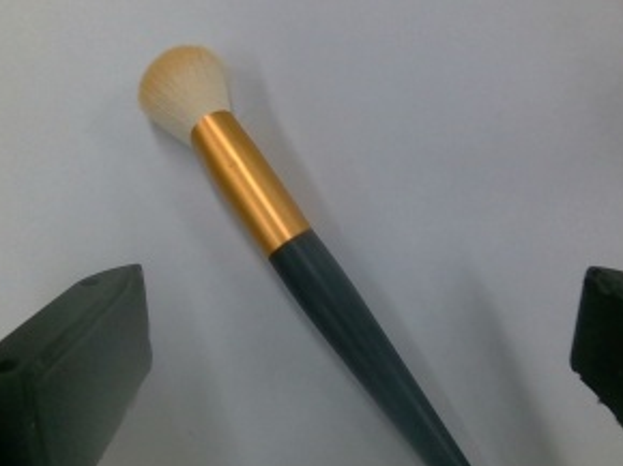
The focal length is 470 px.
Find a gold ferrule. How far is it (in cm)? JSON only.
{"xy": [245, 181], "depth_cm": 13.9}
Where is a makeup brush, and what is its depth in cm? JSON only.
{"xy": [183, 97], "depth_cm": 13.9}
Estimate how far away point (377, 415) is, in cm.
14.3
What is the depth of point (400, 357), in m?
0.144
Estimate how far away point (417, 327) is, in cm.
14.4
